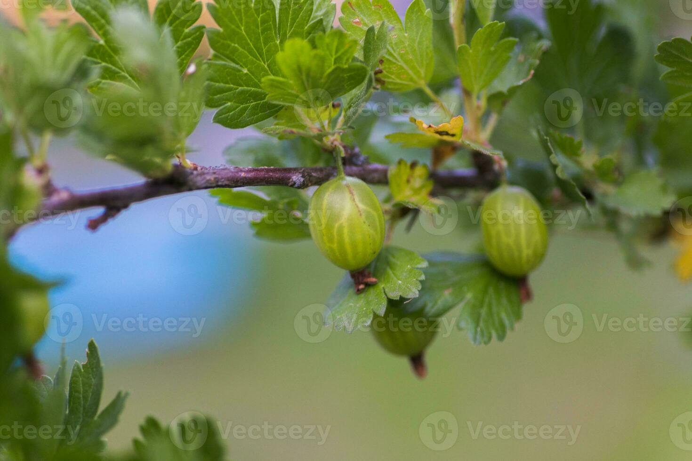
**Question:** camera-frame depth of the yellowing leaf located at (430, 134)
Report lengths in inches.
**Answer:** Roughly 6.6in

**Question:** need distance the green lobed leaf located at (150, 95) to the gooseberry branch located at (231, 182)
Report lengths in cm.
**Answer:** Roughly 3.3cm

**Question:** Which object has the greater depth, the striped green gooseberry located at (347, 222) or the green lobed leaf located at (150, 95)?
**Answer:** The striped green gooseberry

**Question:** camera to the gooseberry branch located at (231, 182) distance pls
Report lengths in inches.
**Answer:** Roughly 5.8in

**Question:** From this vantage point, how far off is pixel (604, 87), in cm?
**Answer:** Roughly 22.1cm

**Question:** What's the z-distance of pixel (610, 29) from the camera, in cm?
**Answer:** Roughly 21.9cm

